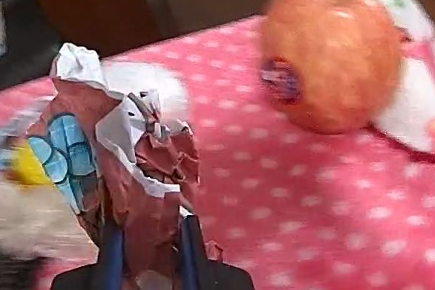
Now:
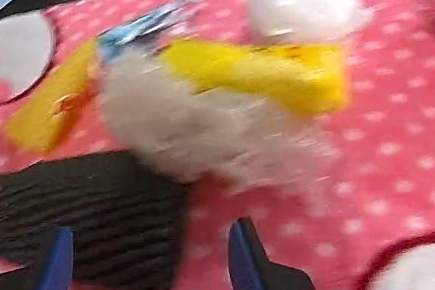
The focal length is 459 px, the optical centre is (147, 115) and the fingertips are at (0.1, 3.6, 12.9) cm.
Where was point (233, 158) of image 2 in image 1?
[44, 243]
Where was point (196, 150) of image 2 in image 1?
[20, 238]
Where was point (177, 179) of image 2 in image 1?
[19, 258]
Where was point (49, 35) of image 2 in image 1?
out of view
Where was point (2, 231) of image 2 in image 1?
out of view
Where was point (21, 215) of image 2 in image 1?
out of view
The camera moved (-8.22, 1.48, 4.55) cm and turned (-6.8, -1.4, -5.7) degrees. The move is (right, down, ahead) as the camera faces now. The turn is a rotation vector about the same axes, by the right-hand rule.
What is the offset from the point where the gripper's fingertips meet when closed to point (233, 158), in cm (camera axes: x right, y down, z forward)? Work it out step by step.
In image 1: (44, 243)
Lens distortion: small
With the camera's turn undone = (44, 243) rotated by (6.8, 1.4, 5.7) degrees = (49, 176)
Shift in x = 49 - 233 = -184 px
Pixels from centre = 49 - 147 = -98 px
Depth = (focal length × move right - pixels from centre × move ahead) / shift = (459 × (-8.22) - (-98) × 4.55) / (-184) = (-3772.98 - (-445.9)) / (-184) = -3327.08 / (-184) = 18.1 cm
Right of the camera = (x - centre x) × depth / focal length = (233 - 147) × 18.1 / 459 = 3.4 cm
Down from the camera = (y - centre y) × depth / focal length = (158 - 115) × 18.1 / 459 = 1.7 cm
From the fingertips = (right, down, depth) - fingertips = (3.4, 1.7, 18.1) - (0.1, 3.6, 12.9) = (3.3, -1.9, 5.2) cm
Would the fingertips close on that exact spot? no
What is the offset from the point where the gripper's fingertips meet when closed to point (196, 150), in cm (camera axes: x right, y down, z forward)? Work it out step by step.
In image 1: (20, 238)
Lens distortion: large, but it has little effect on this depth
With the camera's turn undone = (20, 238) rotated by (6.8, 1.4, 5.7) degrees = (26, 168)
Shift in x = 26 - 196 = -170 px
Pixels from centre = 26 - 147 = -121 px
Depth = (focal length × move right - pixels from centre × move ahead) / shift = (459 × (-8.22) - (-121) × 4.55) / (-170) = (-3772.98 - (-550.55)) / (-170) = -3222.43 / (-170) = 19.0 cm
Right of the camera = (x - centre x) × depth / focal length = (196 - 147) × 19.0 / 459 = 2.0 cm
Down from the camera = (y - centre y) × depth / focal length = (150 - 115) × 19.0 / 459 = 1.4 cm
From the fingertips = (right, down, depth) - fingertips = (2.0, 1.4, 19.0) - (0.1, 3.6, 12.9) = (1.9, -2.2, 6.1) cm
Would the fingertips close on that exact spot? no
